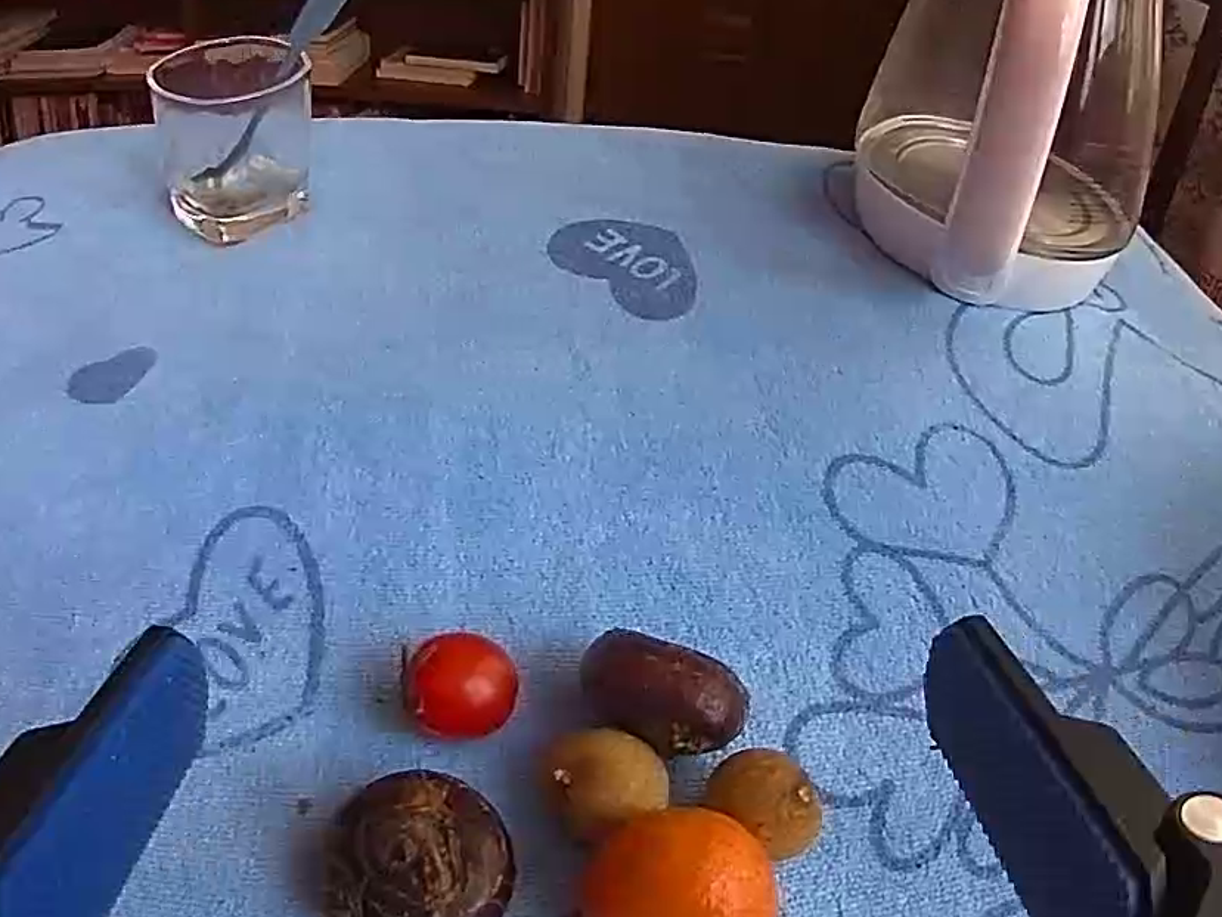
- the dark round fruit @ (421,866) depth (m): 0.158
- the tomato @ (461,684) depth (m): 0.198
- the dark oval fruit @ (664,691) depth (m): 0.191
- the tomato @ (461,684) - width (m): 0.027
